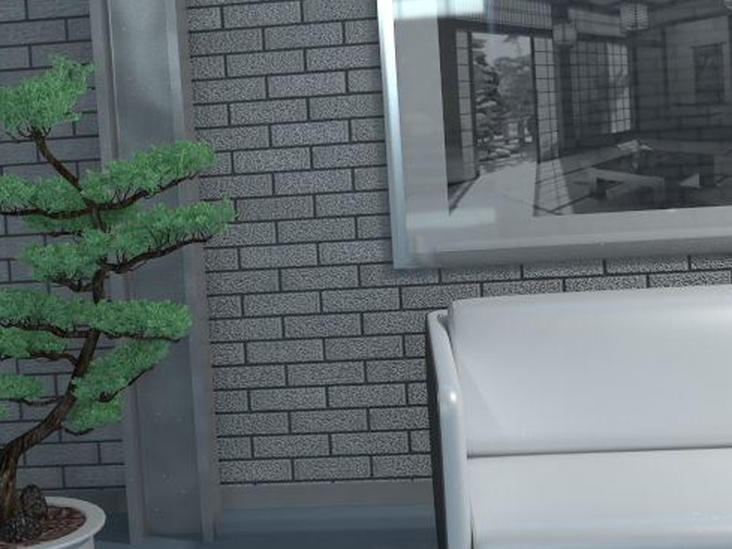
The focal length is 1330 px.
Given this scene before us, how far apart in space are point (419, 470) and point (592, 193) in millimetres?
961

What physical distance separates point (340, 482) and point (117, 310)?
1398mm

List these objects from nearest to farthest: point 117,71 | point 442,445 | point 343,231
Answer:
1. point 442,445
2. point 117,71
3. point 343,231

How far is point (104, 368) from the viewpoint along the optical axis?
2.93 metres

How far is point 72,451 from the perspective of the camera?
4054 millimetres

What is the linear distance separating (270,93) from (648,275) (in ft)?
3.99

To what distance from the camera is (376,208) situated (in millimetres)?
3933

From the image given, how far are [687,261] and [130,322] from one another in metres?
1.82

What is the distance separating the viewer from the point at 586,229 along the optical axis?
12.8 feet

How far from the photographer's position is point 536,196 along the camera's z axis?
3.90 meters

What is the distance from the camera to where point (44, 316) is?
287 centimetres

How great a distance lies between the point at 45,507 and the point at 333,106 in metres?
1.43

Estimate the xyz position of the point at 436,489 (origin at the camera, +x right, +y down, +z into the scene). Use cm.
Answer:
(14, 45, 285)

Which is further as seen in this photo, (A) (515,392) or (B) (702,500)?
(A) (515,392)

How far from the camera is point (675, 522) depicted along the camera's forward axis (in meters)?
2.65

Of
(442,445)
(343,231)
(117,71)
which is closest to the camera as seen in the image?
(442,445)

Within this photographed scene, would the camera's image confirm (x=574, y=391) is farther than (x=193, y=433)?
No

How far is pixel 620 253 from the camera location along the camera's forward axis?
392 cm

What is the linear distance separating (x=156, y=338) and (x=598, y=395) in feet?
3.44

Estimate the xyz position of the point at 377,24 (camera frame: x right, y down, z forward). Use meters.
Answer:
(0.04, -0.73, 3.86)

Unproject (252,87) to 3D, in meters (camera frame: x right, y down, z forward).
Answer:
(-0.33, -0.55, 3.89)

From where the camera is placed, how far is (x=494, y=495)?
2851 millimetres

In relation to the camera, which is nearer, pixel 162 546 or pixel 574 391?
pixel 574 391
